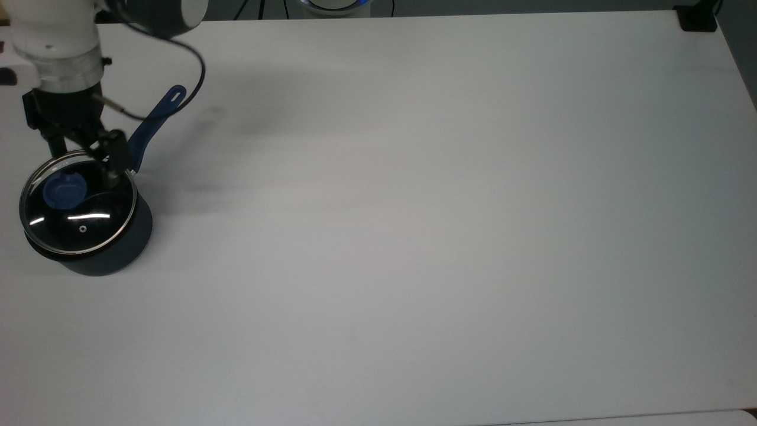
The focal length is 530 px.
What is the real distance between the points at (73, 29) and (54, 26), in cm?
1.9
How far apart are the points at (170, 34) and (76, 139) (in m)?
0.192
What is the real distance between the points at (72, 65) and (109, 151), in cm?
12.5
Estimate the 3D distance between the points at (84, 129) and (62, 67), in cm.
11.0
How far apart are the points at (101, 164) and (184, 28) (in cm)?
22.6
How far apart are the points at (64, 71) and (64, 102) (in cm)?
4.9
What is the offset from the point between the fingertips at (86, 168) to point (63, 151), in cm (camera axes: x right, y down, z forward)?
-3.4, -2.6, 0.4
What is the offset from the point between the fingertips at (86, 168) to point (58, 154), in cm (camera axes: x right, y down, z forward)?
-3.8, -2.0, -0.1
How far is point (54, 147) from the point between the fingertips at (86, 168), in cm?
4.8
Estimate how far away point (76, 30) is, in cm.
55.8
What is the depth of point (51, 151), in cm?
73.1
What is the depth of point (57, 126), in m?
0.668
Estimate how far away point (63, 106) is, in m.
0.617
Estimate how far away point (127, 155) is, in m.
0.695
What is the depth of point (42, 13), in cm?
52.2
